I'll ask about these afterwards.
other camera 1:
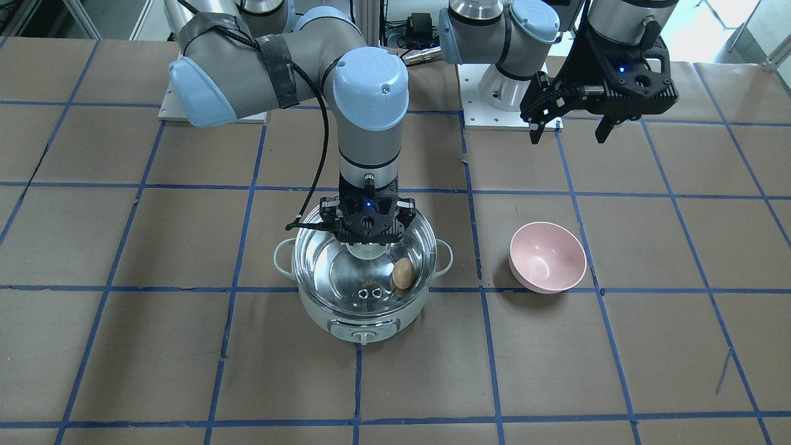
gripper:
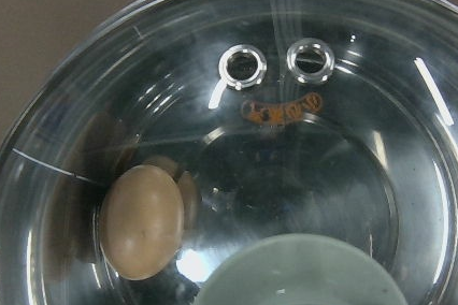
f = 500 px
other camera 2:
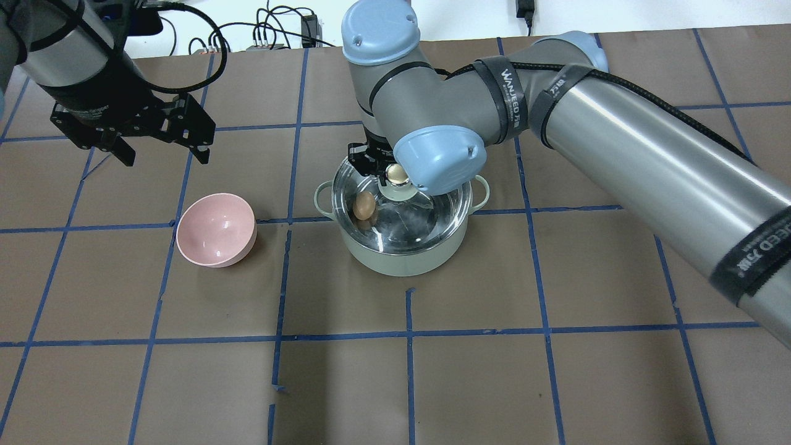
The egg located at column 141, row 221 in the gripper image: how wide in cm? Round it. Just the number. 4
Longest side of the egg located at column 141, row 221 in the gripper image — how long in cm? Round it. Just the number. 6
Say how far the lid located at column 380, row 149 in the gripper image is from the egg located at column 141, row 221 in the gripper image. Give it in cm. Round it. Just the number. 13
